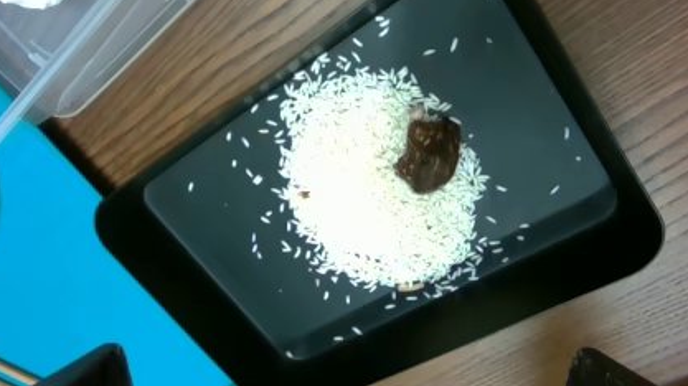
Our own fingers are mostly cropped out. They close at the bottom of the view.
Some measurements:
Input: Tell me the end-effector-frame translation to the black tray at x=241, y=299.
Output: left: 73 millimetres; down: 159 millimetres; forward: 232 millimetres
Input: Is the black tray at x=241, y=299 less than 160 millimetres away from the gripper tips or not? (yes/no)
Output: no
